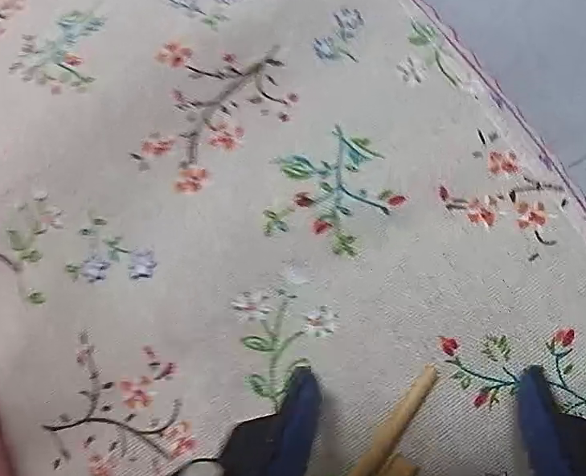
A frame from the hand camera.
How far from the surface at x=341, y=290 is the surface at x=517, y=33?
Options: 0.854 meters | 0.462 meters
0.462 meters
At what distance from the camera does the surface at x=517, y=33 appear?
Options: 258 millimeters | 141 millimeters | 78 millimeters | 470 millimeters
470 millimeters
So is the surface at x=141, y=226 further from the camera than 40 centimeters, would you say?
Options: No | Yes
No
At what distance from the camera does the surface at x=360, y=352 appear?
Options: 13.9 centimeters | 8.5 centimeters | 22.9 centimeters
13.9 centimeters
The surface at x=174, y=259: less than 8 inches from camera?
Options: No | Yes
Yes
